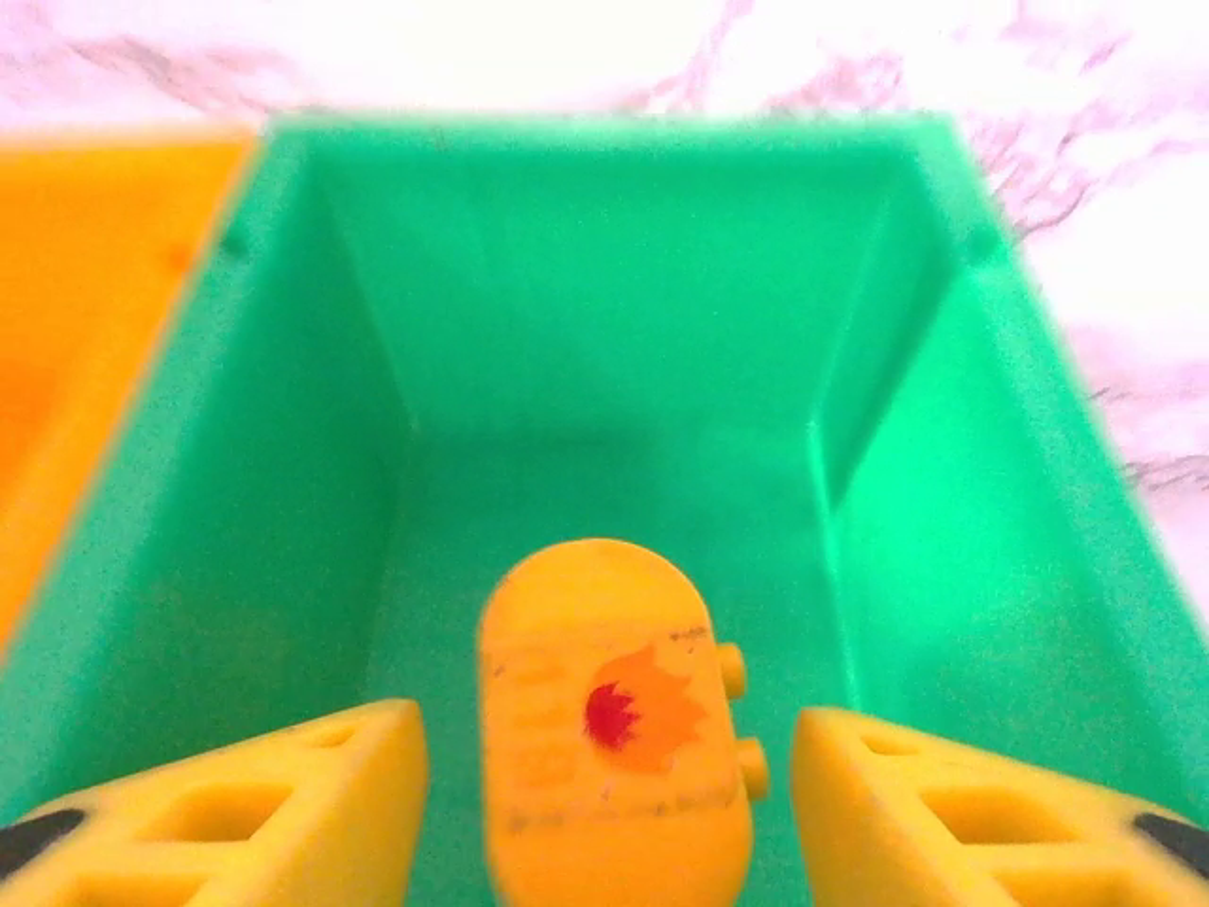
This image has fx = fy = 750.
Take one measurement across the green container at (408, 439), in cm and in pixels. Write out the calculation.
True span ≈ 13.0 cm
Edges: (84, 517), (1134, 511)
Span in the image = √((1134 − 84)² + (517 − 511)²) = 1050 px
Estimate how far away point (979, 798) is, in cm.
7.1
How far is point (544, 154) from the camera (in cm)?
12.7
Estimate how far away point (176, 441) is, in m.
0.099
